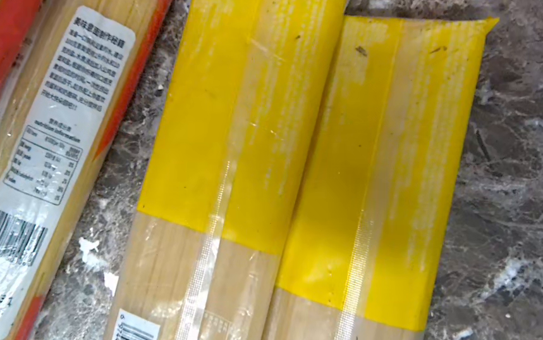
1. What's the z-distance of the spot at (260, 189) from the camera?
Depth: 0.206 metres.
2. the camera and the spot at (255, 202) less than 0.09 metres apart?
no
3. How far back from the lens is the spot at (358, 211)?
0.208 metres, roughly.
